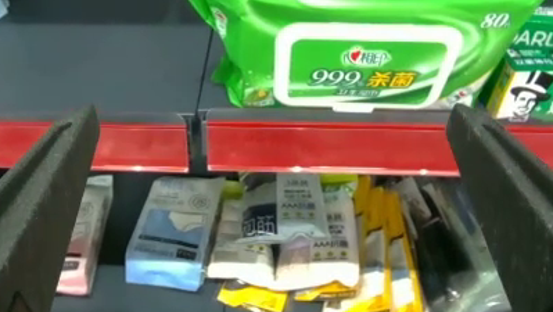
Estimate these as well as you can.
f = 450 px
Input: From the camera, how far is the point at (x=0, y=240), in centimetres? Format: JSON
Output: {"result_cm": 7.9}
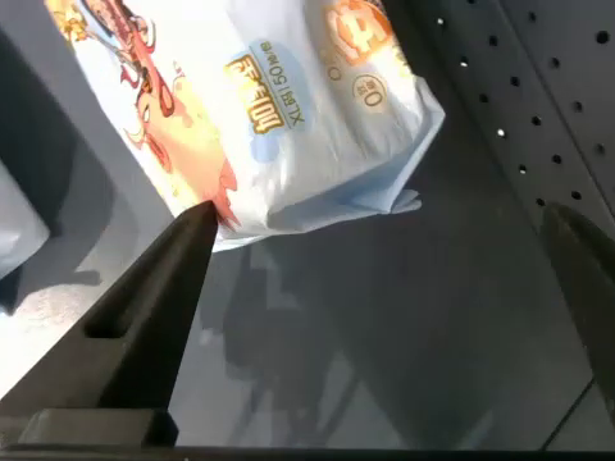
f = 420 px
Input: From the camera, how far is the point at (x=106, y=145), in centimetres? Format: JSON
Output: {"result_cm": 18.2}
